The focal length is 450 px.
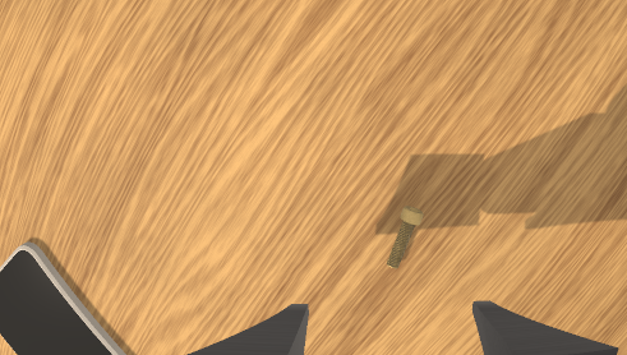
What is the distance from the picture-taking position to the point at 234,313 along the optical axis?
21.1 cm

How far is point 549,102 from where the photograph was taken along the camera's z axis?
0.177 metres

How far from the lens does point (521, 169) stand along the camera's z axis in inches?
7.26

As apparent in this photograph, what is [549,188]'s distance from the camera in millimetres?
185

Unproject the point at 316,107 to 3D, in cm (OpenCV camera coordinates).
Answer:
(0.1, -2.9, 18.6)

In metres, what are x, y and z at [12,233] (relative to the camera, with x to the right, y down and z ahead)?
(-0.172, 0.028, 0.212)

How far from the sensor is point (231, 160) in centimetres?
19.4

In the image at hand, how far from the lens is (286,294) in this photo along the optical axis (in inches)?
8.13

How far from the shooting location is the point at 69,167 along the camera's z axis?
201mm

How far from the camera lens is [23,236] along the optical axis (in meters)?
0.212
